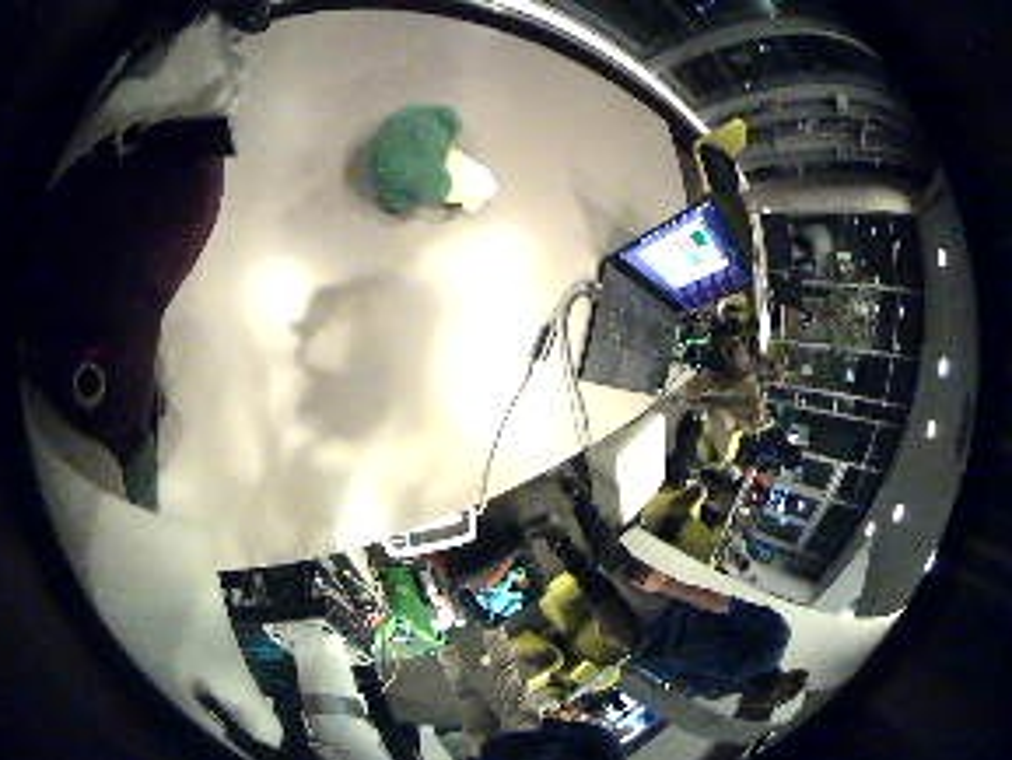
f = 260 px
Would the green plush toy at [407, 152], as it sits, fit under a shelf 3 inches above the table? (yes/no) No
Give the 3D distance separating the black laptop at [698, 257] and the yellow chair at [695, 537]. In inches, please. 94.8
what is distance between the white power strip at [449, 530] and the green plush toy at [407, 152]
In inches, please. 49.1
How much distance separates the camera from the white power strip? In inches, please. 38.7
